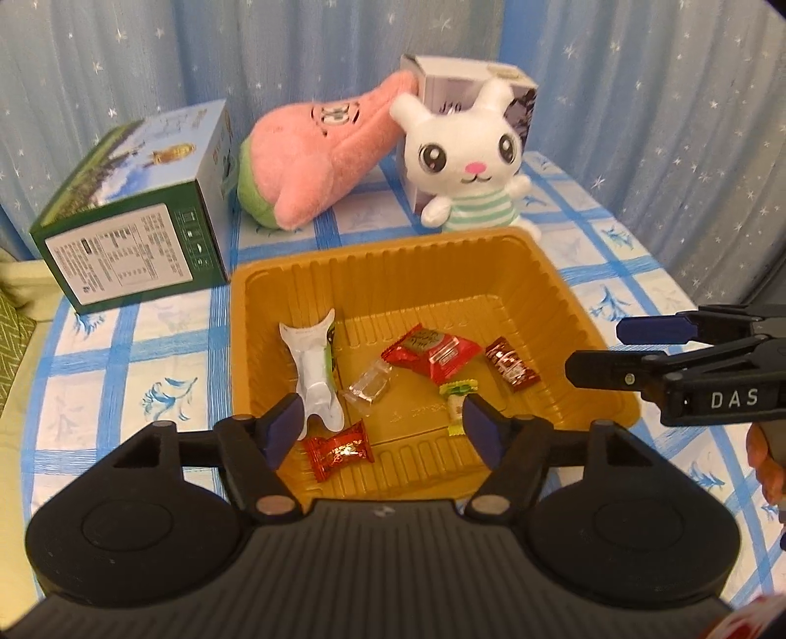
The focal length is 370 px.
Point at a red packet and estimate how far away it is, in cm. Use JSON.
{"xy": [433, 352], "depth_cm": 27.4}
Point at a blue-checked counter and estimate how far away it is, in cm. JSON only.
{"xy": [123, 354], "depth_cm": 29.5}
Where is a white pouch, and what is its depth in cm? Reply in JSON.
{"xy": [315, 374], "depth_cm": 26.9}
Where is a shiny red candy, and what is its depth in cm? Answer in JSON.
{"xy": [342, 450], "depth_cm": 23.9}
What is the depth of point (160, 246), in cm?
30.0
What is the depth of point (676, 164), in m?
0.60
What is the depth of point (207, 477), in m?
0.23
